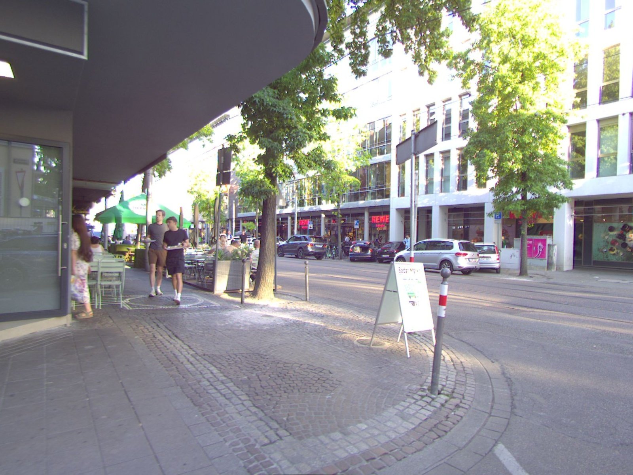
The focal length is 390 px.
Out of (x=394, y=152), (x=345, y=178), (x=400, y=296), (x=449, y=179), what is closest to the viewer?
(x=400, y=296)

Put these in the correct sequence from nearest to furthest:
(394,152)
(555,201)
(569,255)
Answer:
1. (394,152)
2. (555,201)
3. (569,255)

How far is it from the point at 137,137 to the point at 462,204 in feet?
85.4

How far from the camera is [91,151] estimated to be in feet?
35.2

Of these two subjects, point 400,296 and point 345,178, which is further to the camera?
point 345,178

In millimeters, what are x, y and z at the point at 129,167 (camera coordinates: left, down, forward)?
(6395, -2310, 13171)

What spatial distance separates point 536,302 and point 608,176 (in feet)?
46.2

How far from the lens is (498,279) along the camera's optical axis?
47.3 ft

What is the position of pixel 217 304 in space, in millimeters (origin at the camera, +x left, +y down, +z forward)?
(2001, 1287, 7777)

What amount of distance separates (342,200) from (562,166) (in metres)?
19.3

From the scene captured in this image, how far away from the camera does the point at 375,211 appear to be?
37.7m

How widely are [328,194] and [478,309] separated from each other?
23268 millimetres

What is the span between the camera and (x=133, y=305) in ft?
23.0

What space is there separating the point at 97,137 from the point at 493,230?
22433mm

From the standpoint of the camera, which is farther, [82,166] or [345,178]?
[345,178]

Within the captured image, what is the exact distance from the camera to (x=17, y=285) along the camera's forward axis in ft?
16.8

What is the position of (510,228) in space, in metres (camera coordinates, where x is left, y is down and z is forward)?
(-13.31, -0.59, 27.12)

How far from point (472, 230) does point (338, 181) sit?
10634 mm

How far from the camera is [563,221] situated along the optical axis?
21252 mm

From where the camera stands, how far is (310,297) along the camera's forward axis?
31.0ft

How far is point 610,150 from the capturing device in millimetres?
19662

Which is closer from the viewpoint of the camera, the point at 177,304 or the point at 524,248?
the point at 177,304

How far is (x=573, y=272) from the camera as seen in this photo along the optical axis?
61.3ft
